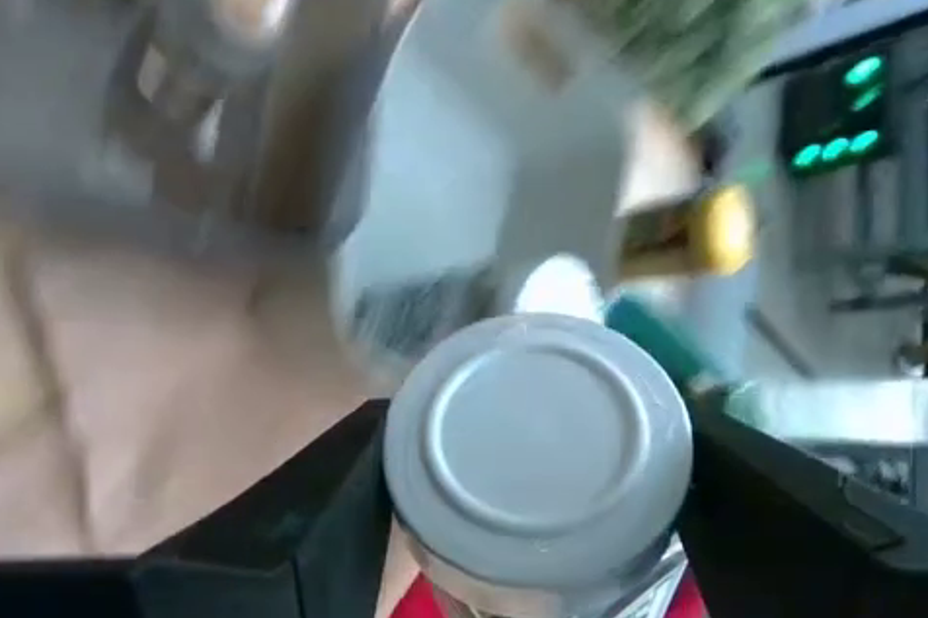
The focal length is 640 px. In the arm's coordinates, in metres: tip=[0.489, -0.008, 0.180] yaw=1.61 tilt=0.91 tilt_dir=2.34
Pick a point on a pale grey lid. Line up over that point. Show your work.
Pale grey lid: at (537, 439)
Going straight down, the gripper lands at: (523, 433)
Gap right in the picture ≈ -0.013 m, after correcting for the viewing angle (in raw pixels, the point is right of the landing spot)
Gap up in the picture ≈ 0.000 m
Picture right, in the arm's axes = (cos(yaw), sin(yaw)) = (cos(1.61), sin(1.61)) = (-0.039, 0.999)
Picture up, in the arm's axes = (-sin(yaw), cos(yaw)) = (-0.999, -0.039)
Move = gap right · picture right + gap up · picture up = -0.013 · (-0.039, 0.999) + 0.000 · (-0.999, -0.039) = (0.001, -0.013) m
Target = tip + move = (0.489, -0.008) + (0.001, -0.013) = (0.490, -0.021) m
Distance to move = √(0.001² + (-0.013)²) = 0.013 m
Already lined up (within 0.02 m)? 0.013 < 0.02, so yes
